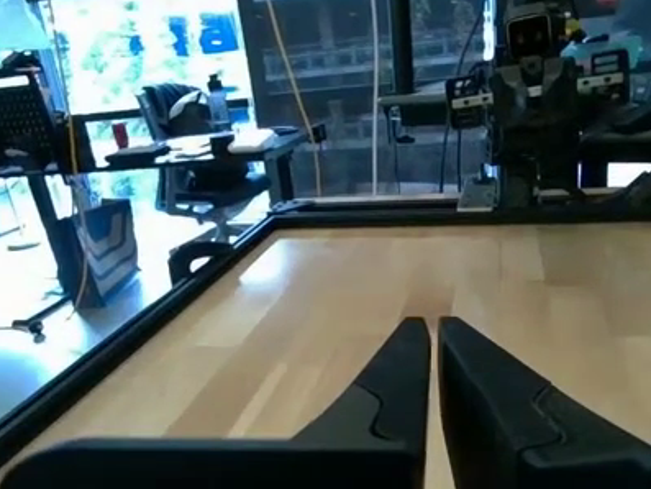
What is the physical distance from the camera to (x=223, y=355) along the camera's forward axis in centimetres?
47.5

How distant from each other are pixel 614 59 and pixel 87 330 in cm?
252.8

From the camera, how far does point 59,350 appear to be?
2.405 m

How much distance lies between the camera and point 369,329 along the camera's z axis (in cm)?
48.5

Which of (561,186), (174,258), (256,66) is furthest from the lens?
(256,66)

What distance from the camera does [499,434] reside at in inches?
2.55

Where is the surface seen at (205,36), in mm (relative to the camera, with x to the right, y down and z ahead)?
(-741, -1297, 3412)

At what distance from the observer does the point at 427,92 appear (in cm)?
111.0

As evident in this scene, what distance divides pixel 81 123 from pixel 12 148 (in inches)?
11.92

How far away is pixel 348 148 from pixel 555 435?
11.090 feet

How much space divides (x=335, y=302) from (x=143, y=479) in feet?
1.682

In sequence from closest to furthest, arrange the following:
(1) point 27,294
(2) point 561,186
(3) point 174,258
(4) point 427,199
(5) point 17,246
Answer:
(3) point 174,258, (2) point 561,186, (4) point 427,199, (1) point 27,294, (5) point 17,246

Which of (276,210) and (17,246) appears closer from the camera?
(276,210)

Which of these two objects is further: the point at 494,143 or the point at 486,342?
the point at 494,143

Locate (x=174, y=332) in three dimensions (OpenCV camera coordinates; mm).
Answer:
(-146, 86, 529)

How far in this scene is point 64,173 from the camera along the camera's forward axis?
2213 mm

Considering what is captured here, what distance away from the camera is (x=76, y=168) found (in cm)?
219.5

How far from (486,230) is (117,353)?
1.516ft

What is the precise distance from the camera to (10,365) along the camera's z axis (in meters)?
2.337

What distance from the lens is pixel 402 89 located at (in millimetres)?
1155

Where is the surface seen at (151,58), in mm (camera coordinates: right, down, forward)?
(-1101, -1187, 3507)

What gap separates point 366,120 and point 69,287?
1.904 m
